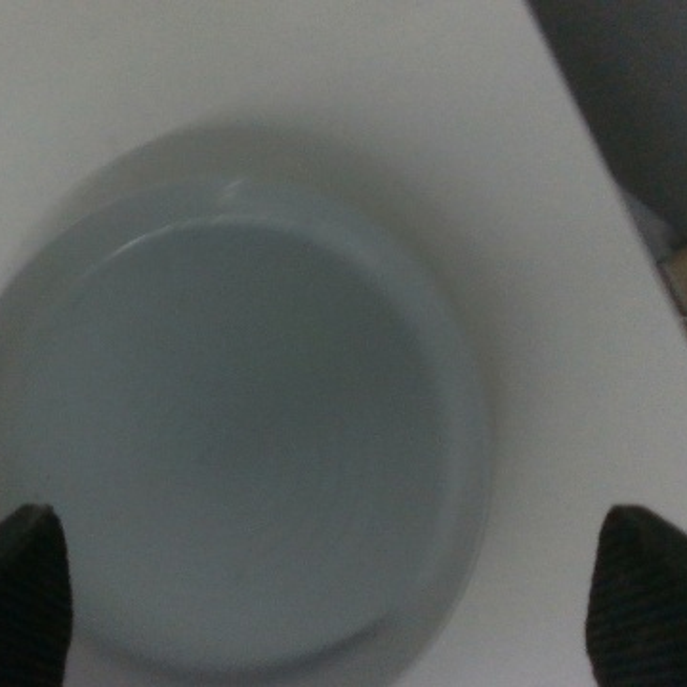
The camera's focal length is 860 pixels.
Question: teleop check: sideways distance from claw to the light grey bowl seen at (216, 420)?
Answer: Left: 2.9 centimetres.

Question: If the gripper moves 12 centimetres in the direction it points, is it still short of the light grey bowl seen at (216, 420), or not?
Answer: Yes.

